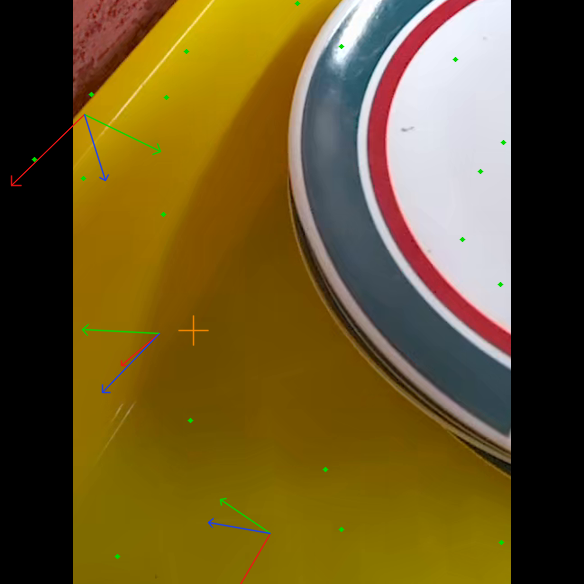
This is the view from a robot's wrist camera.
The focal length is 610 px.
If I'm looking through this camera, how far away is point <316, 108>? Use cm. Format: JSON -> {"estimate_cm": 17.0}
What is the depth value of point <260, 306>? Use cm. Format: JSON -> {"estimate_cm": 22.9}
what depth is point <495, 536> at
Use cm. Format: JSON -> {"estimate_cm": 19.5}
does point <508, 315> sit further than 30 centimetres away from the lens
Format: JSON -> {"estimate": false}
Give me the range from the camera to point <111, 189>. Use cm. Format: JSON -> {"estimate_cm": 16.6}
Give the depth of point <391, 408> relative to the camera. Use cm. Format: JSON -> {"estimate_cm": 21.1}
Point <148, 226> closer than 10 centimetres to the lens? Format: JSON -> {"estimate": false}
